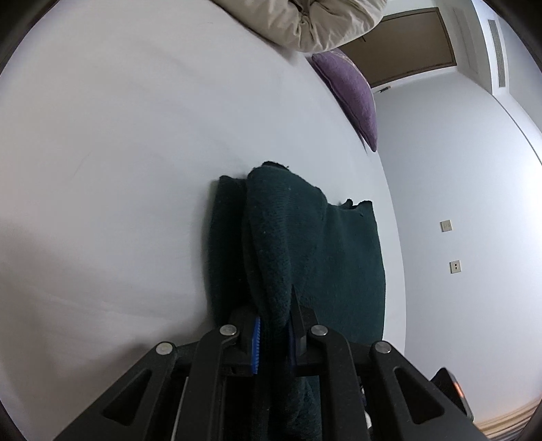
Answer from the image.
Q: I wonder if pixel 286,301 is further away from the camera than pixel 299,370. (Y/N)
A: Y.
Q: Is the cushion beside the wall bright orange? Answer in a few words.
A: No, it's purple.
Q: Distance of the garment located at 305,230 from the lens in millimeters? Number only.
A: 139
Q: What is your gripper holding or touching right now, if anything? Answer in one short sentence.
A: The gripper is holding a piece of dark fabric.
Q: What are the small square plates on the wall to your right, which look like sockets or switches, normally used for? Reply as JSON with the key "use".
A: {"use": "supplying or switching electrical power"}
